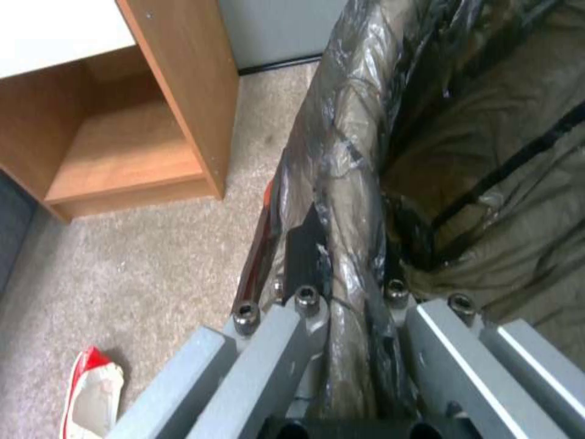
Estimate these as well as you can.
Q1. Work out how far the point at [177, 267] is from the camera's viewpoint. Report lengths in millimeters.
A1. Roughly 591 mm from the viewpoint.

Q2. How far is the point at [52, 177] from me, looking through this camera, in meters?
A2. Approximately 0.663 m.

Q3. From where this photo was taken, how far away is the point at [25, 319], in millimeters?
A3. Looks like 609 mm.

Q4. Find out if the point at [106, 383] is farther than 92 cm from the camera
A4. No

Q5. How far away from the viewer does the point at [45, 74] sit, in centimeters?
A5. 67.0 cm or so.

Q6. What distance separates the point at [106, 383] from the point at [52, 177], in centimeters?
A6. Straight line: 40.2 cm.

